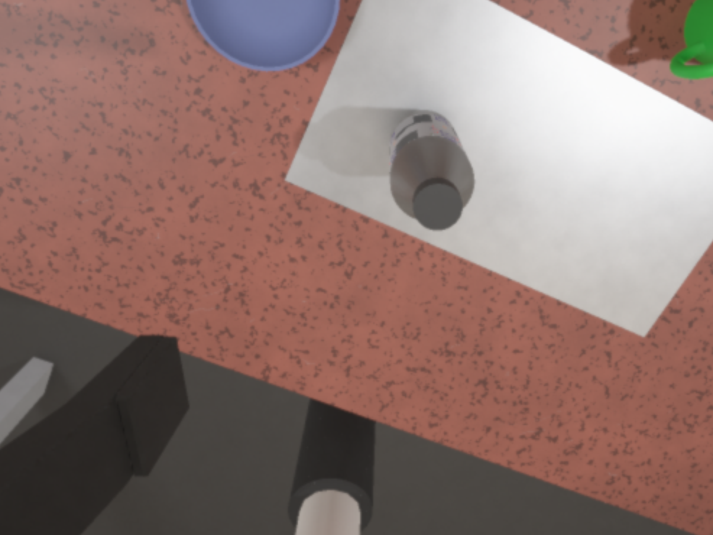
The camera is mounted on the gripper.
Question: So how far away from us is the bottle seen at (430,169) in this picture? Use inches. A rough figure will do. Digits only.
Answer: 14

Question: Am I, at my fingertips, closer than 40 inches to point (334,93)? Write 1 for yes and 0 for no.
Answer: 1

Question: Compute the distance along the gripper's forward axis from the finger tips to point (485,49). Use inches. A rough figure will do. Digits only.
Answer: 16

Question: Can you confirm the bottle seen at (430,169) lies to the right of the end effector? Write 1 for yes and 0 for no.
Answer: 0

